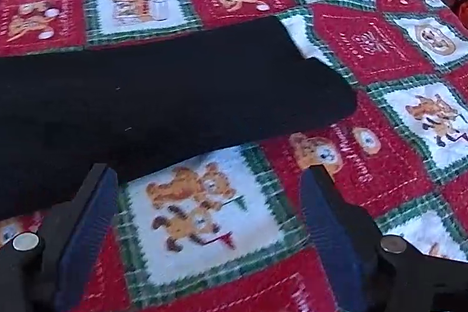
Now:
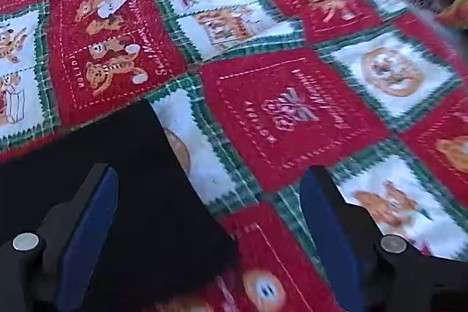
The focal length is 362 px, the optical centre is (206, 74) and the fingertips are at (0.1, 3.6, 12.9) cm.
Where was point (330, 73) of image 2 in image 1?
[394, 30]
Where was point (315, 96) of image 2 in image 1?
[386, 40]
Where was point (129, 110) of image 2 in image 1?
[260, 23]
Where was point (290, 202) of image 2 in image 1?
[376, 92]
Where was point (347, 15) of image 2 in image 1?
[403, 1]
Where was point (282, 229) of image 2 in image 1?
[373, 106]
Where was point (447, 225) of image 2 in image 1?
out of view
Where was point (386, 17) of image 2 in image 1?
[430, 8]
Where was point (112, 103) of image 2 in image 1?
[244, 18]
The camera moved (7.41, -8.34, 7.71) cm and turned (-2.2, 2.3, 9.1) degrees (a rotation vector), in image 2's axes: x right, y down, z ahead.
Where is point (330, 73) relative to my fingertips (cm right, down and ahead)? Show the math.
Match in image 1: (394, 30)
Lens distortion: too large to triangulate
Estimated depth ≈ 24.9 cm
Right of the camera ≈ 8.9 cm
Down from the camera ≈ -0.1 cm
From the fingertips = (right, down, depth) - fingertips = (8.9, -0.1, 24.9) - (0.1, 3.6, 12.9) = (8.8, -3.7, 12.0) cm
Between the fingers? no
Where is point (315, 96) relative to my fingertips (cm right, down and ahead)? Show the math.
Match in image 1: (386, 40)
Lens distortion: too large to triangulate
Estimated depth ≈ 23.4 cm
Right of the camera ≈ 7.3 cm
Down from the camera ≈ 1.4 cm
From the fingertips = (right, down, depth) - fingertips = (7.3, 1.4, 23.4) - (0.1, 3.6, 12.9) = (7.2, -2.2, 10.5) cm
Between the fingers? no
